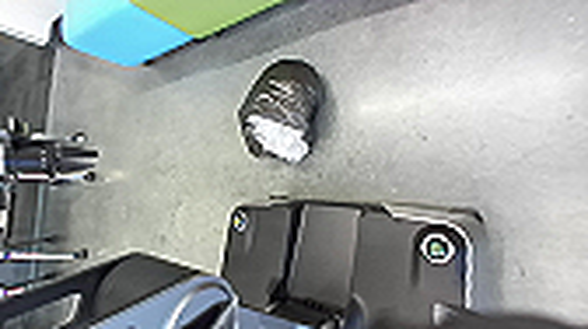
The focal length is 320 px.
(1) An arm moving in from the image's left side grabs the first object it reaches horizontally. Which is it, the blue seat at x=110, y=29 or the green seat at x=201, y=19?
Solution: The blue seat.
(2) Poking the blue seat at x=110, y=29 so it moves away from the image's vertical centre line: left or right side?
Solution: Right.
(3) Is there more horizontal room between the green seat at x=201, y=19 and the right edge of the photo than between it and the left edge?
Solution: Yes.
